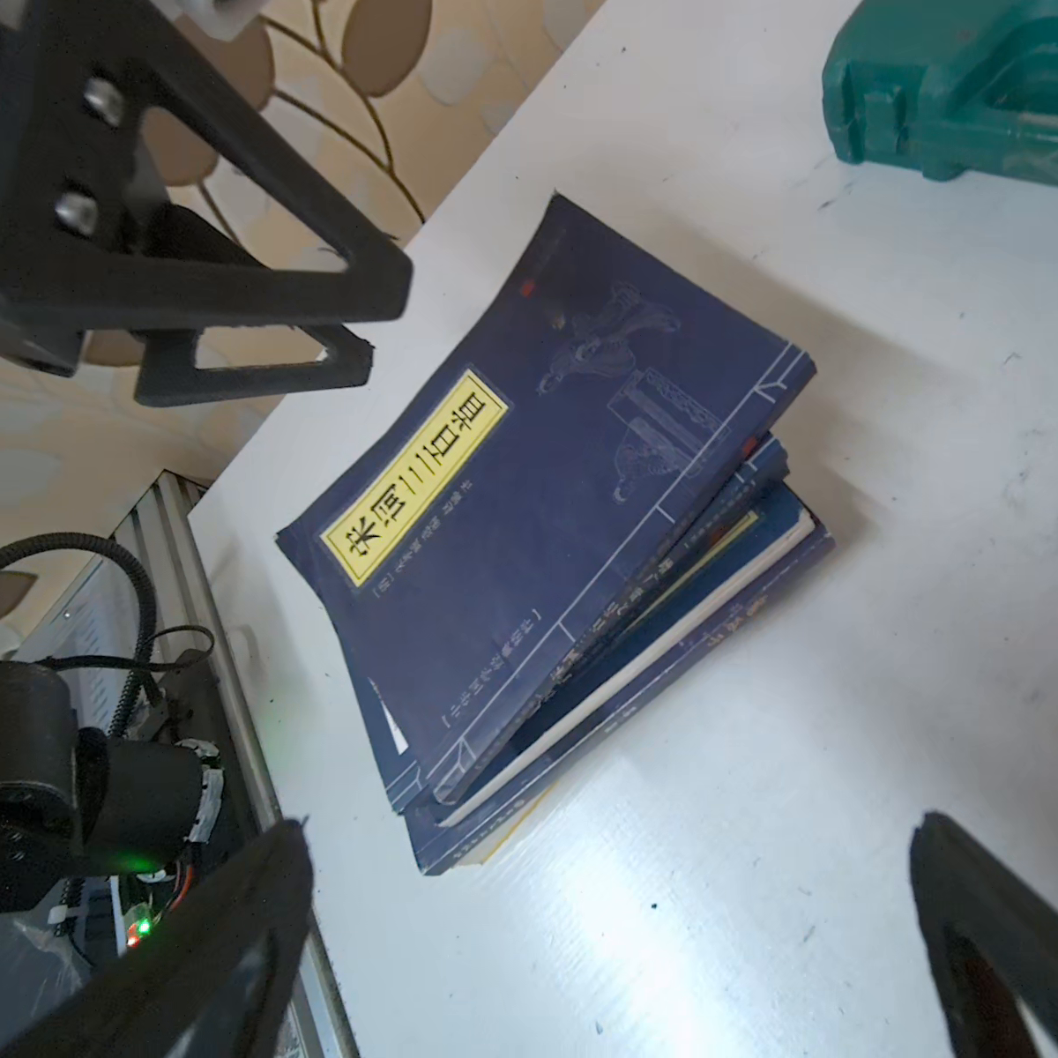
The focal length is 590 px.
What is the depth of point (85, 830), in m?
0.290
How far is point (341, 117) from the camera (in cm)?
49.8
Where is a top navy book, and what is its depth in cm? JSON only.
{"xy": [551, 460], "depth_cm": 22.4}
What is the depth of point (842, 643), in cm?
22.7
